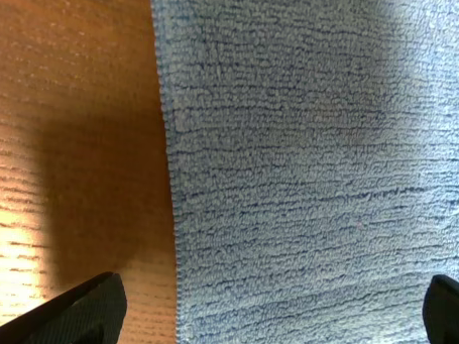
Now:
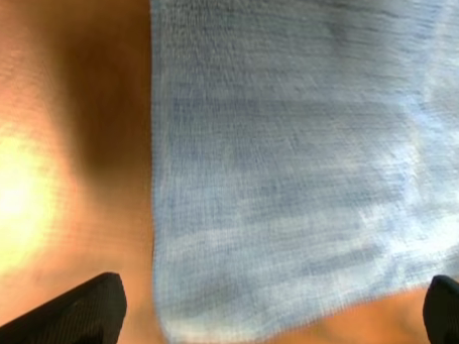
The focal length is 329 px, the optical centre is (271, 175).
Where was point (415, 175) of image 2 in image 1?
out of view
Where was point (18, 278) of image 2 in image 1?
out of view
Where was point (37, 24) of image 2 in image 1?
[57, 282]
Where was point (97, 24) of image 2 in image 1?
[118, 269]
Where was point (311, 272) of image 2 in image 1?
out of view
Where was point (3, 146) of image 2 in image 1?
out of view
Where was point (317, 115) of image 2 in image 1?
[351, 303]
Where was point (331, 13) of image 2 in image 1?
[361, 205]
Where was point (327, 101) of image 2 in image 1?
[361, 287]
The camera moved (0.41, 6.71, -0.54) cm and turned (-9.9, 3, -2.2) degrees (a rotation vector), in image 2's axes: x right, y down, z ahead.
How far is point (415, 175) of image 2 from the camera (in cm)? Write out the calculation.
Match in image 1: out of view, so can't triangulate
Depth ~ 22.2 cm
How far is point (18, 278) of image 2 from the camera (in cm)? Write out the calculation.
Match in image 1: out of view, so can't triangulate
Depth ~ 14.1 cm
